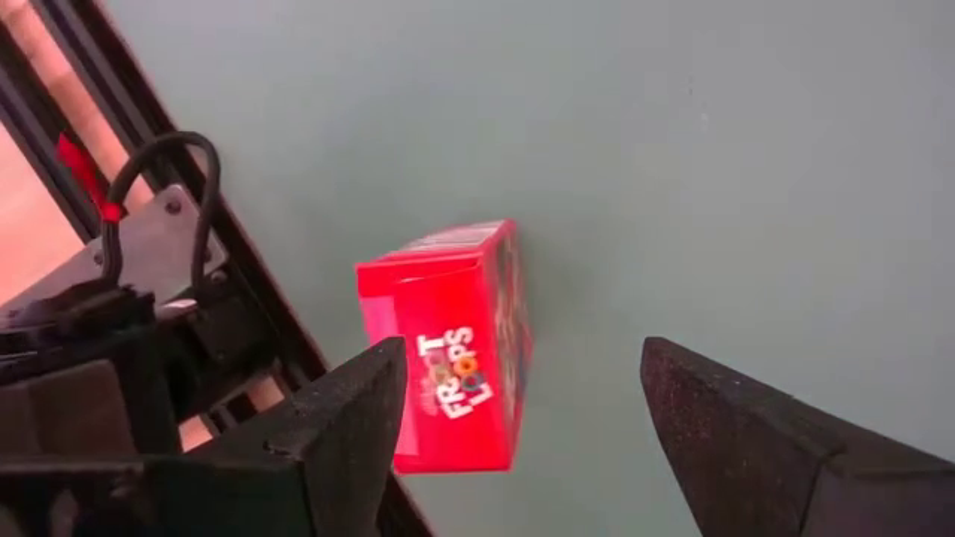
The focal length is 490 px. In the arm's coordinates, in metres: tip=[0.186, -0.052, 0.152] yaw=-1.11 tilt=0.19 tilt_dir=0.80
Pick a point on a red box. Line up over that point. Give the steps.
Red box: pixel (442, 288)
Where the gripper would land: (520, 267)
Offset right in the image ≈ -0.026 m
Offset up in the image ≈ 0.007 m, ignoring height (the point only appears below the landing spot because of the viewpoint)
Image right, in the arm's axes = (cos(yaw), sin(yaw)) = (cos(-1.11), sin(-1.11)) = (0.445, -0.896)
Image up, in the arm's axes = (-sin(yaw), cos(yaw)) = (0.896, 0.445)
Move = offset right × image right + offset up × image up = -0.026 × (0.445, -0.896) + 0.007 × (0.896, 0.445) = (-0.005, 0.026) m
Goal = tip + move = (0.186, -0.052) + (-0.005, 0.026) = (0.181, -0.026) m
Length of the move = √((-0.005)² + 0.026²) = 0.026 m
Lined up before the move (within 0.02 m)? 0.026 ≥ 0.02, so no
